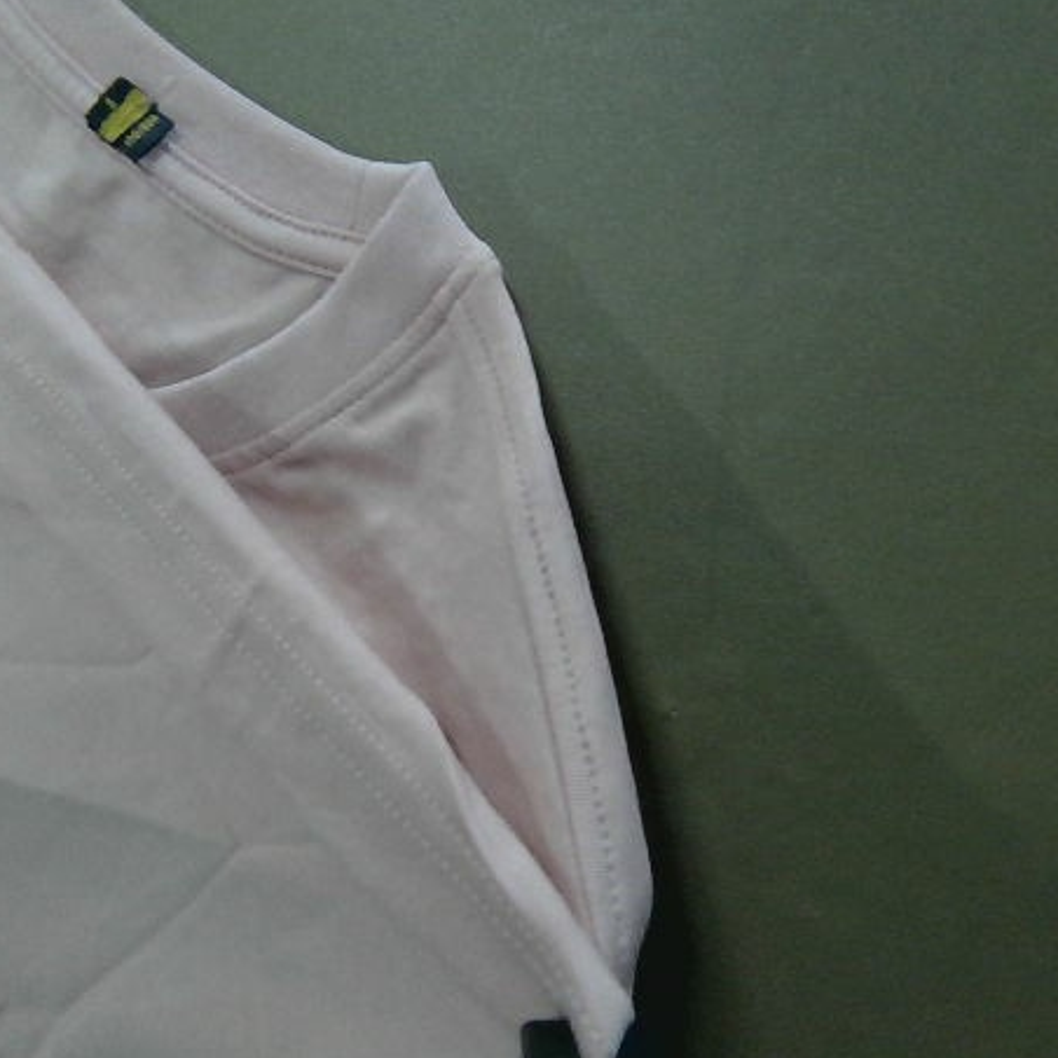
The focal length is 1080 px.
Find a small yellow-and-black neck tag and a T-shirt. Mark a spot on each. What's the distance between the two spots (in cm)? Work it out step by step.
Small yellow-and-black neck tag: at (125, 118), depth: about 22.0 cm
T-shirt: at (186, 726), depth: about 20.9 cm
Offset across the image: about 12.3 cm
Depth offset = 22.0 - 20.9 = 1.1 cm
Straight-line distance = sqrt(offset across the image^2 + depth offset^2) = sqrt(12.3^2 + 1.1^2) = 12.3 cm
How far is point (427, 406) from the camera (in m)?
0.200
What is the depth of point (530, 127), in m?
0.201
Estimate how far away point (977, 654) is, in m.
0.180
